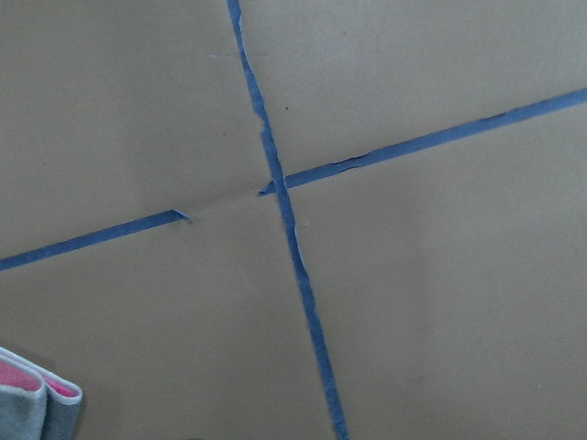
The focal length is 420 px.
What is the distance between the camera and the surface at (36, 335)? I need it in mm. Leave out the unit.
363
Give me the range from the camera to the surface at (97, 86). I need it in mm. Leave out the unit.
365
Estimate the camera's range to the surface at (503, 390). I need it in mm. Leave out the unit.
313
Which is the closer of the two, the surface at (537, 183) or the surface at (104, 113)?
surface at (537, 183)
the depth at the surface at (133, 186)? I need it in mm. Leave out the unit.
357
Find the distance between the surface at (354, 328) and the camera. I need it in mm. Leave out the unit.
328
